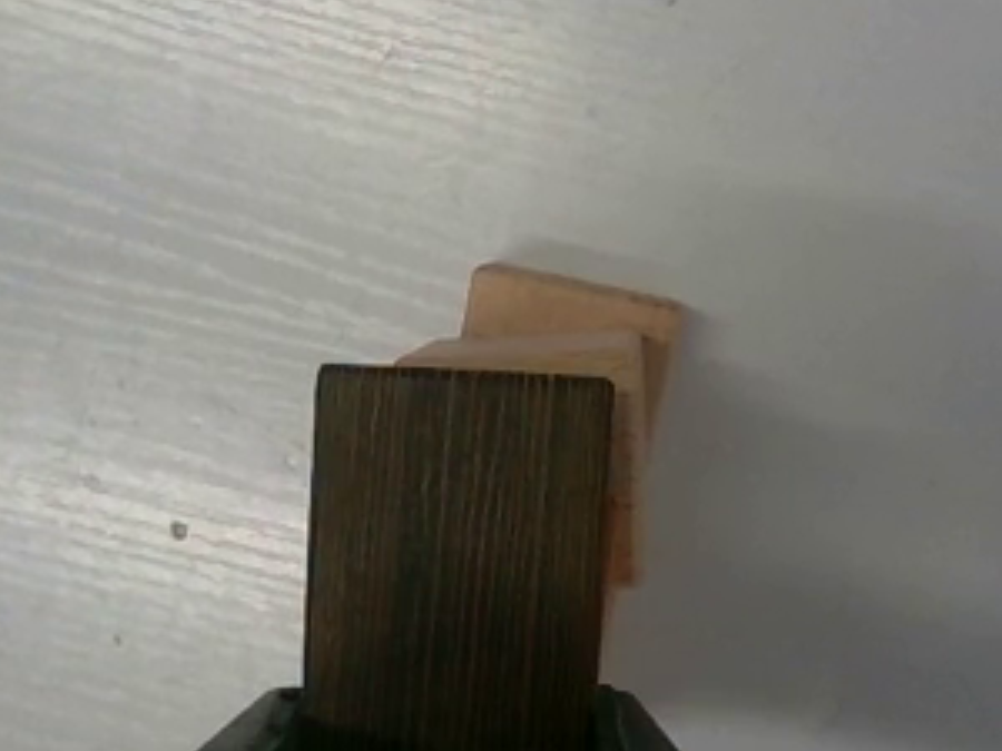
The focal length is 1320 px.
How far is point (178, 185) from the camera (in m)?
0.201
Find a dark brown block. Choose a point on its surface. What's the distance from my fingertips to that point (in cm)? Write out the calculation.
Where the fingertips would meet: at (447, 724), depth: about 14.9 cm
Dark brown block: at (455, 482), depth: about 13.0 cm
Forward = object depth - fingertip depth = 13.0 - 14.9 = -1.9 cm
Right of the fingertips: about 0.1 cm
Down from the fingertips: about -2.6 cm
Distance = sqrt(forward^2 + right^2 + down^2) = sqrt((-1.9)^2 + 0.1^2 + (-2.6)^2) = 3.2 cm
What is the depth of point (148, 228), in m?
0.204
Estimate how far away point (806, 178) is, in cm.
18.9
